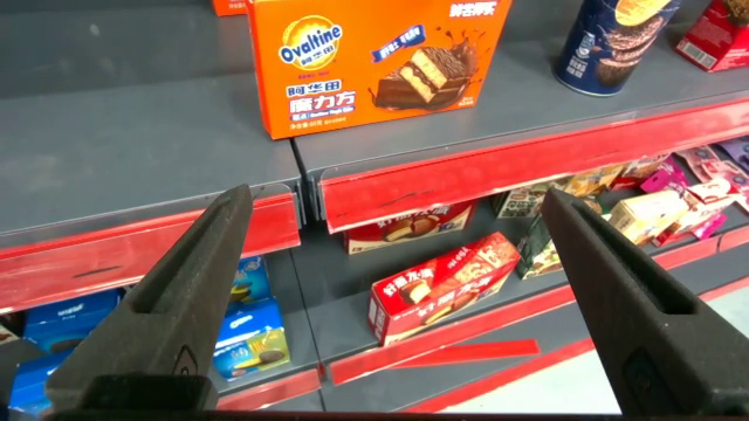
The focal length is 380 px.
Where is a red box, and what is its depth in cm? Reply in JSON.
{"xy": [433, 290], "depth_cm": 53.6}
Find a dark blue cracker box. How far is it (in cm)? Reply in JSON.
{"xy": [251, 351], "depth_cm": 49.2}
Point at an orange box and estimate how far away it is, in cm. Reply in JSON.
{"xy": [365, 62], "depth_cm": 25.2}
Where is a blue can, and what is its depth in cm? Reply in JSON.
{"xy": [617, 27], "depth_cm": 29.7}
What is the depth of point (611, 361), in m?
0.09
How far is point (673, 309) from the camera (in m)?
0.08
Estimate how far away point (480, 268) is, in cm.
56.2
